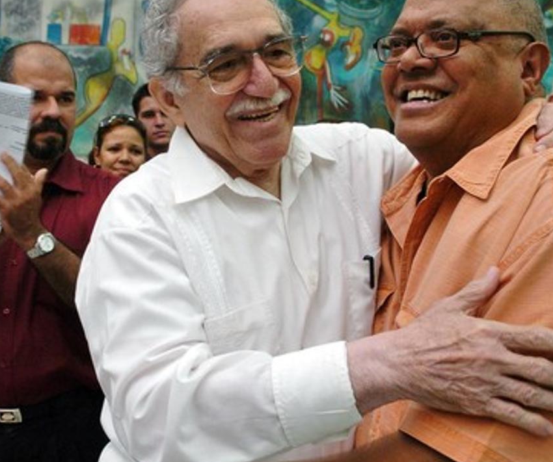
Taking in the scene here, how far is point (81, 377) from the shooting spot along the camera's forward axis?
2893mm

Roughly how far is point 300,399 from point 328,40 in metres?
6.33

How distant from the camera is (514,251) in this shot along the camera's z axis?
4.40ft

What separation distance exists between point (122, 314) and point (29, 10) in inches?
286

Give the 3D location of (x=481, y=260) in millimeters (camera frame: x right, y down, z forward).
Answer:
(333, 49, 1400)

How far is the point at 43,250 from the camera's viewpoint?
275cm

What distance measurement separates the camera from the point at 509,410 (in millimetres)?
1239

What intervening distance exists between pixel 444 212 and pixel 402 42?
15.9 inches

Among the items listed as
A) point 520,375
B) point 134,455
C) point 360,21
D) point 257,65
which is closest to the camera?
point 520,375

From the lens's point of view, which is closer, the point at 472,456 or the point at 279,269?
the point at 472,456

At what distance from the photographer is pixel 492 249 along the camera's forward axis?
1.38m

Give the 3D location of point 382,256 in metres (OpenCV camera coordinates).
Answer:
(0.24, 0.06, 1.95)

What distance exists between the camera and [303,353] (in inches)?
57.1

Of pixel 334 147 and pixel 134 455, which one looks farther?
pixel 334 147

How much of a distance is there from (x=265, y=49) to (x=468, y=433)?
3.12 ft

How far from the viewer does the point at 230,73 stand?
6.09 ft

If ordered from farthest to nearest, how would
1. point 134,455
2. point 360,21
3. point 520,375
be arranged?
1. point 360,21
2. point 134,455
3. point 520,375

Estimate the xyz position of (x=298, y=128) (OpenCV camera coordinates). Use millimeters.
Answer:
(56, -263, 2222)

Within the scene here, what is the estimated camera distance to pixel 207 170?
5.99ft

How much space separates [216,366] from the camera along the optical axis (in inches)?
58.1

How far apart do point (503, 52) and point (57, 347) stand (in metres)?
1.80

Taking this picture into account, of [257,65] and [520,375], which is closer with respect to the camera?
[520,375]

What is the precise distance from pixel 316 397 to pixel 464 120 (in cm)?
68
